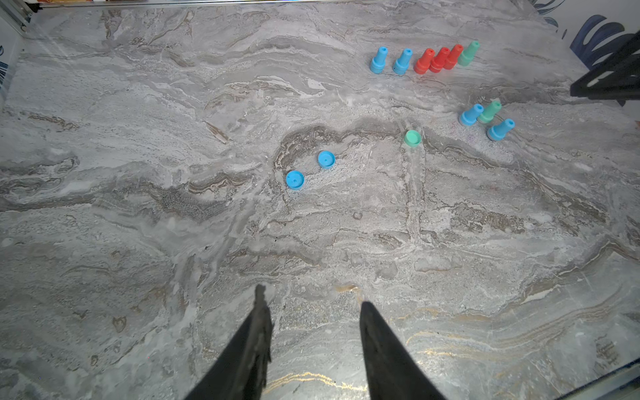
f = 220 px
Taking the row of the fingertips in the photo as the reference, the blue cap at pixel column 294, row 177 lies above it.
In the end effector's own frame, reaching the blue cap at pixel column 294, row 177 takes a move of 0.030 m to the left, 0.045 m down and 0.235 m forward.
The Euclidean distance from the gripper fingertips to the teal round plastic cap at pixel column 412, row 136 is 0.351 m.
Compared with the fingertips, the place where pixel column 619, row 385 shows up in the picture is lower.
